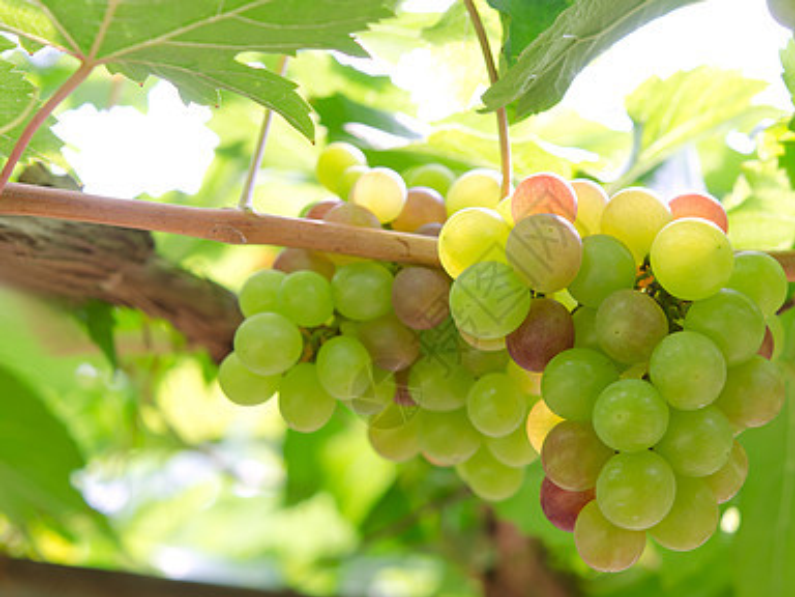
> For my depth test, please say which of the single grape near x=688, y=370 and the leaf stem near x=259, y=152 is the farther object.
leaf stem
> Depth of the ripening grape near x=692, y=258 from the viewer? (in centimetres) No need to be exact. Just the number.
31
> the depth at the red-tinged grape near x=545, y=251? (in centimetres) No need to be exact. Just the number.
32
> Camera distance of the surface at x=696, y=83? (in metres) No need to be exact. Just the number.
0.46
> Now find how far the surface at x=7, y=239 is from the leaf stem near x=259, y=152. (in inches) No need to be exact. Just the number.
3
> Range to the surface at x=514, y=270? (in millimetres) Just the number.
322
